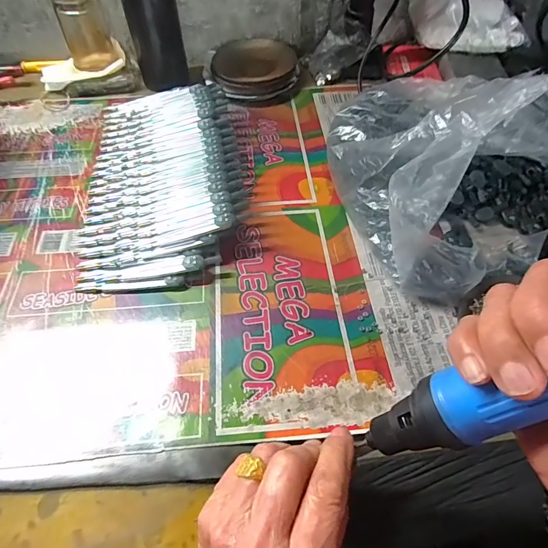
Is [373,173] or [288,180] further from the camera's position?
[288,180]

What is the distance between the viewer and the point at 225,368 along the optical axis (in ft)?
0.99

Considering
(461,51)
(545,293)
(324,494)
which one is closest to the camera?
(545,293)

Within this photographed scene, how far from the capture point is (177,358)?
30.5 cm

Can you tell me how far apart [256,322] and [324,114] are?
1.052 feet

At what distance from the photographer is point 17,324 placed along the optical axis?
12.78 inches

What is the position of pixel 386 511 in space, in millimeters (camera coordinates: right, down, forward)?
(71, 149, 242)

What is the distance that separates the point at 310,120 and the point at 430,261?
28.1 cm

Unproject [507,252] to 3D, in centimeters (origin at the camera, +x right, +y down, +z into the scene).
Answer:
(21.1, -2.0, 34.7)

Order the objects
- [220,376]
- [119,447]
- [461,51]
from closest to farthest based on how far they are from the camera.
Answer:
[119,447] → [220,376] → [461,51]

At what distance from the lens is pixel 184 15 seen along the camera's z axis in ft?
1.78

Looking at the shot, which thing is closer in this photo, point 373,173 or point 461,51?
point 373,173

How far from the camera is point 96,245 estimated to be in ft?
1.21

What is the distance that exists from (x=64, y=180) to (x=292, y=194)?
256 mm

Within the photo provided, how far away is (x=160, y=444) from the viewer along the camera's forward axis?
265 millimetres

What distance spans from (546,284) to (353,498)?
0.18m

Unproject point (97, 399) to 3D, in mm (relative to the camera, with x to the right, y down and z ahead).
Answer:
(-131, 94, 286)

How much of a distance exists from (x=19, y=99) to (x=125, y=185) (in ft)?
0.86

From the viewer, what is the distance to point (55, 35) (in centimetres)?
54.4

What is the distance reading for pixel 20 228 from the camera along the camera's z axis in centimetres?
38.5

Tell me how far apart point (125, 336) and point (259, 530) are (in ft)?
0.64

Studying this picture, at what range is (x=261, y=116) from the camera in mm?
507

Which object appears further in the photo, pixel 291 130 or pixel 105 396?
pixel 291 130
